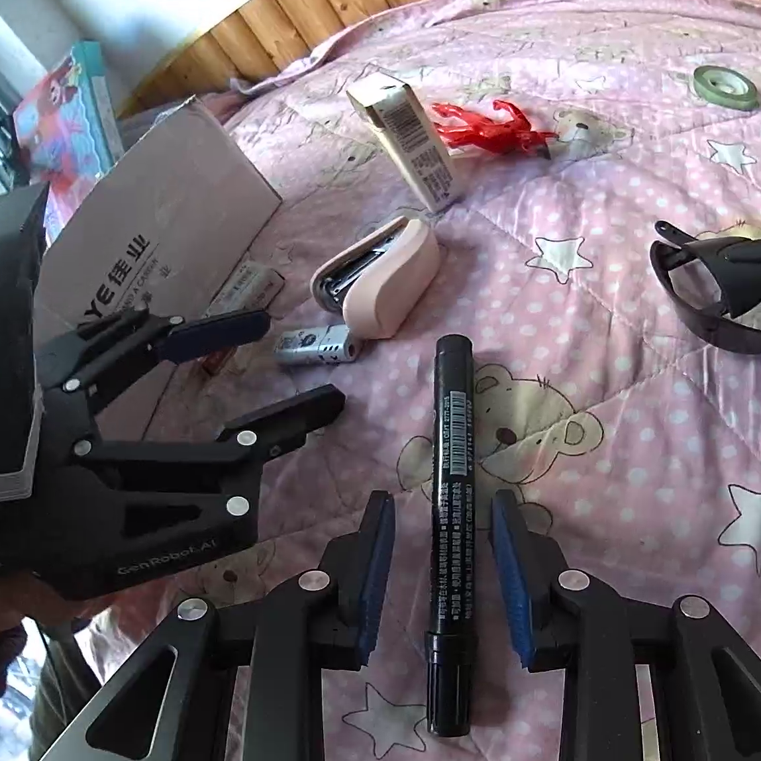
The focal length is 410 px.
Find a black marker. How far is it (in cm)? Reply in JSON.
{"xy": [452, 632], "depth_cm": 10.2}
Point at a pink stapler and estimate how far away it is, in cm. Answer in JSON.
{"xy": [375, 279], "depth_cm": 16.0}
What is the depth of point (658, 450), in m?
0.11
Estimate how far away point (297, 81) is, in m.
0.49
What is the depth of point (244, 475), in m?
0.12
